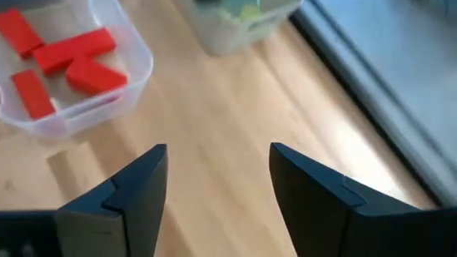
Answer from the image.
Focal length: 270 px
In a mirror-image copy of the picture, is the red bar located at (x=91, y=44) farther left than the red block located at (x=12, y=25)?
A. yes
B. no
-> A.
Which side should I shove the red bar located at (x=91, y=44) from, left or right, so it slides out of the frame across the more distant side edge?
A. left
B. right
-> A.
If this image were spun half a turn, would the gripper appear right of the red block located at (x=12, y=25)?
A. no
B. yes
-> A.
